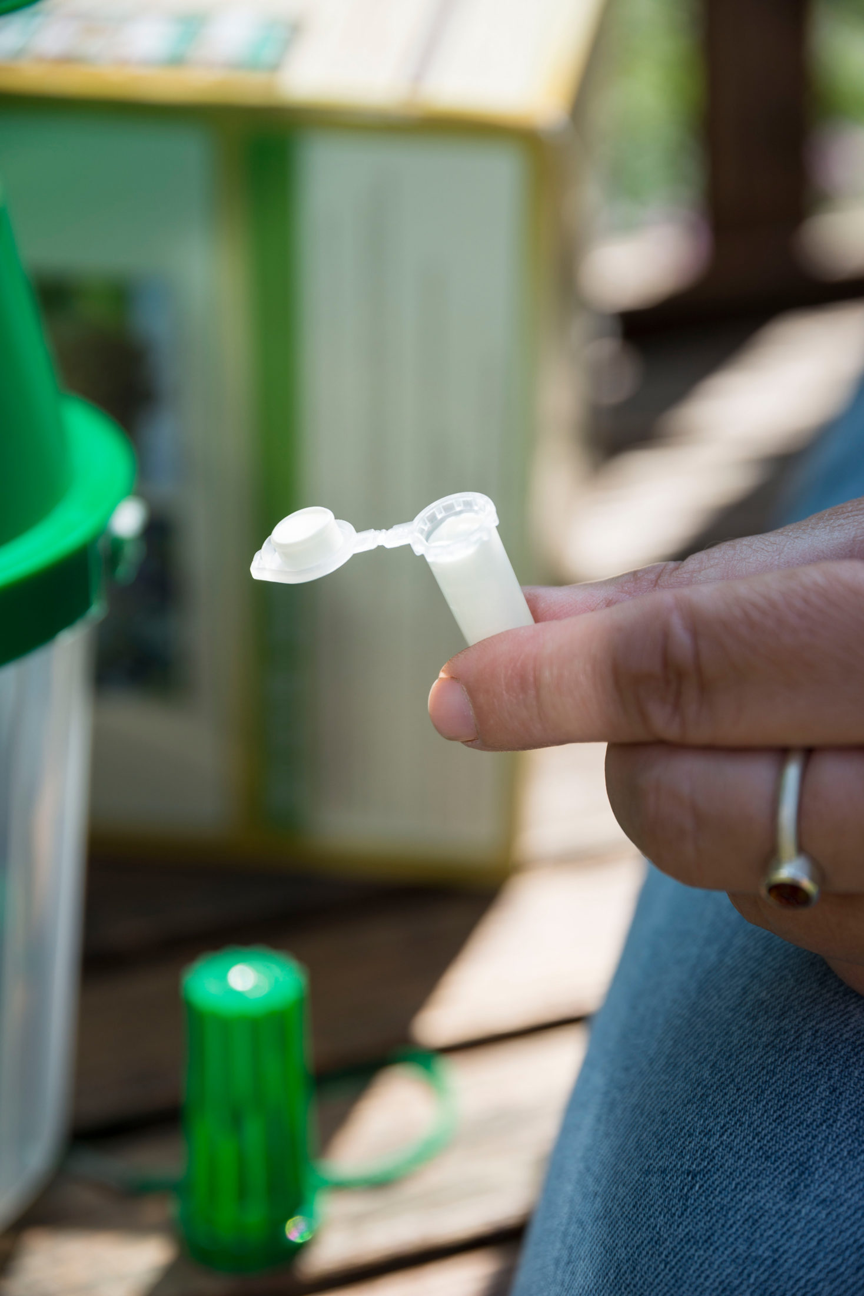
[request] How far from the white plastic vial at x=430, y=538 is the silver ring at x=789, y=858? Roughly is fine.
[reply] ~0.06 m
[request] Which is bigger, the silver ring at x=789, y=858 or the green plastic cylinder?
[reply] the green plastic cylinder
[request] Is the silver ring at x=789, y=858 or the green plastic cylinder the nearer one?
[reply] the silver ring
[request] depth of the white plastic vial at x=430, y=538
Roughly is fine.
[reply] ~0.27 m
